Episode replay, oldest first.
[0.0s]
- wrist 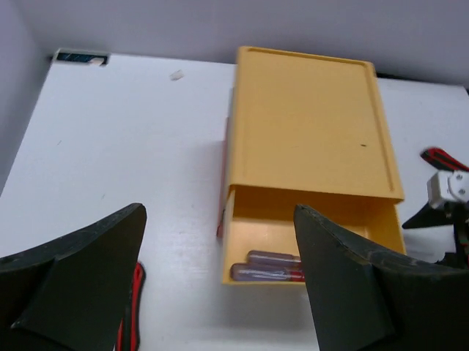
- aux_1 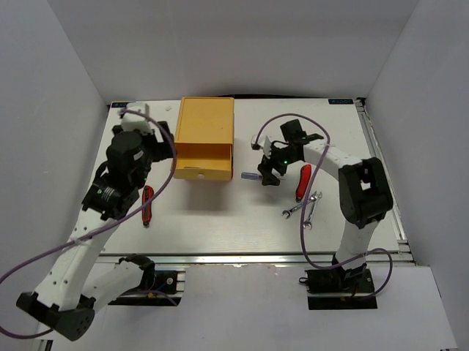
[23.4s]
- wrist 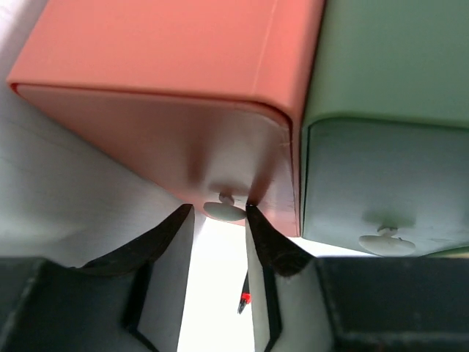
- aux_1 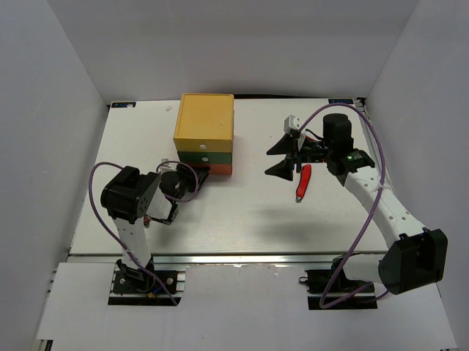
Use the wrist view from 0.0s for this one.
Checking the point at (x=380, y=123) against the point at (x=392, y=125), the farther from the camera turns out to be the point at (x=392, y=125).
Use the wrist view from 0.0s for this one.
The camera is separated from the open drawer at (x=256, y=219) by 34.5 centimetres.
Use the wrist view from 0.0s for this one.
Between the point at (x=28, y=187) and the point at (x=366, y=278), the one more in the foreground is the point at (x=366, y=278).
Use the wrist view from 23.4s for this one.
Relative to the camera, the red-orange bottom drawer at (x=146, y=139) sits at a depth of 9.0 centimetres.
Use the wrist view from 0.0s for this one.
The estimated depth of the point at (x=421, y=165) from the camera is 59.6 centimetres.
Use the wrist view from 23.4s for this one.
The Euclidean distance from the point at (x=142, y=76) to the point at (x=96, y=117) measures 2.5 centimetres.
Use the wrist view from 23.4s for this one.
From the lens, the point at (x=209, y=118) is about 6.8 centimetres away.
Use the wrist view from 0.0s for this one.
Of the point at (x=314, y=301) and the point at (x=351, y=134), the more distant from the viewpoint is the point at (x=351, y=134).
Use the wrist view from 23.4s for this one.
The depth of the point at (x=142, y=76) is 6.5 centimetres.
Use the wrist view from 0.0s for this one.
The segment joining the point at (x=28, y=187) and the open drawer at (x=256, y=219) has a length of 40.5 centimetres.
